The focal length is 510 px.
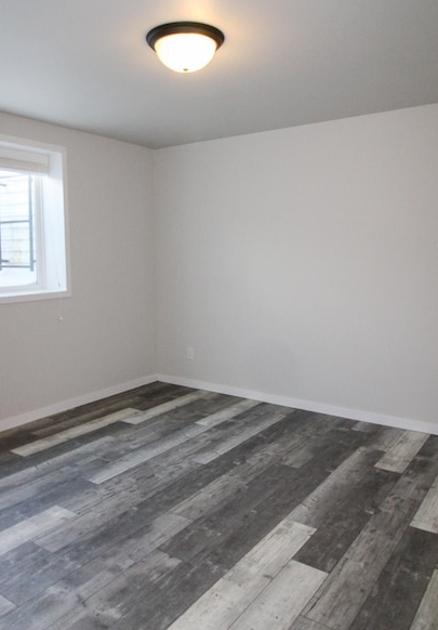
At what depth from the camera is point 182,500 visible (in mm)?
2757

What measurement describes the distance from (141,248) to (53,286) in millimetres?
1035

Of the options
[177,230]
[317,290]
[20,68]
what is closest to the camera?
[20,68]

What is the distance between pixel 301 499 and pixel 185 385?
2.52 meters

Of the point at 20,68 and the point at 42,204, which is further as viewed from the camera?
the point at 42,204

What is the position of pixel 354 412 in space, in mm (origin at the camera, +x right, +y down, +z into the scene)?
(1108, 815, 4148)

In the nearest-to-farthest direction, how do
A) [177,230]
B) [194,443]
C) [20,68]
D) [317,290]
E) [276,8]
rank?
[276,8], [20,68], [194,443], [317,290], [177,230]

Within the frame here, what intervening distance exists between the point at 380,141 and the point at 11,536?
3.56 meters

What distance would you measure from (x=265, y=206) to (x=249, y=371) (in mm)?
1496

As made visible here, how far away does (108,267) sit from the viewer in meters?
4.70

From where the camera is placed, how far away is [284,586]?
2040 mm

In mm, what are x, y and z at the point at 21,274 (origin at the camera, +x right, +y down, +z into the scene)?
(-1656, -329, 4204)

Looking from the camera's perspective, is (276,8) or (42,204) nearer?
(276,8)

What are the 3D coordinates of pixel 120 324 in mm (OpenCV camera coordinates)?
(-959, 101, 4883)

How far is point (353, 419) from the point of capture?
13.6ft

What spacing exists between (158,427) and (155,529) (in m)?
1.50

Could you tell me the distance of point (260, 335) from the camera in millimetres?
4617

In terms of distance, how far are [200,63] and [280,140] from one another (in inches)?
79.3

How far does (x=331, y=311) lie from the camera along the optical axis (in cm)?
421

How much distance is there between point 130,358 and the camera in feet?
16.5

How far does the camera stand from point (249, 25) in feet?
7.71

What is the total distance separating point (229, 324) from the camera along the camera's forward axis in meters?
4.79

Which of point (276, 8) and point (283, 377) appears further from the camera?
point (283, 377)
